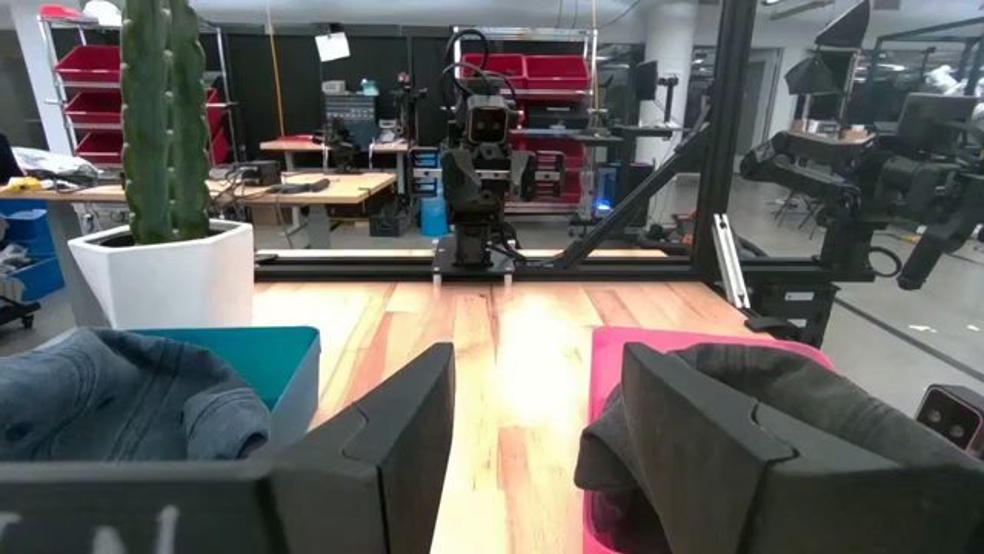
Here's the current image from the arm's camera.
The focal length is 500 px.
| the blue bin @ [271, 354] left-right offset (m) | left 0.213 |
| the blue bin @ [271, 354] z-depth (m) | 0.445 |
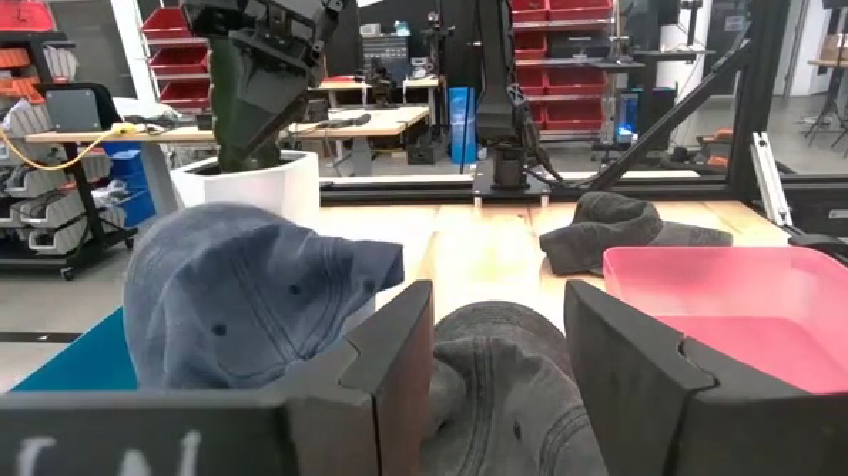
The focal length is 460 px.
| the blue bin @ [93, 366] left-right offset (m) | left 0.273 |
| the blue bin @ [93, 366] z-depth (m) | 0.326 |
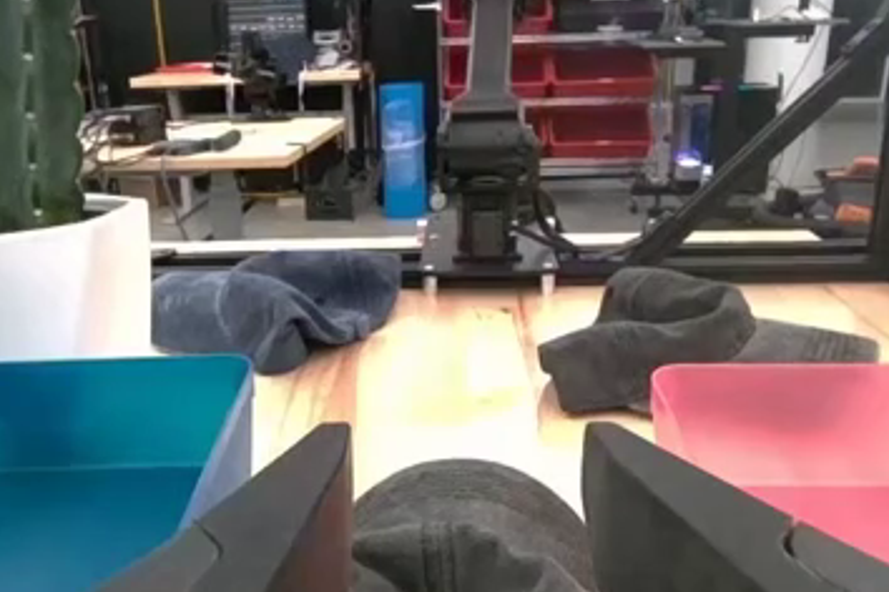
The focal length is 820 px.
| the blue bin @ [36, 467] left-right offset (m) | left 0.226 |
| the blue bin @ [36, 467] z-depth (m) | 0.479 |
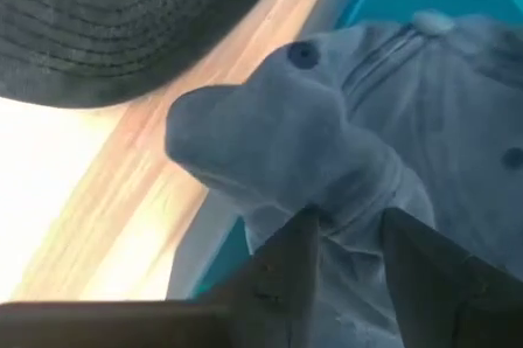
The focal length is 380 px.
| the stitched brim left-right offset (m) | left 0.087 |
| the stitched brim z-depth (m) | 0.122 |
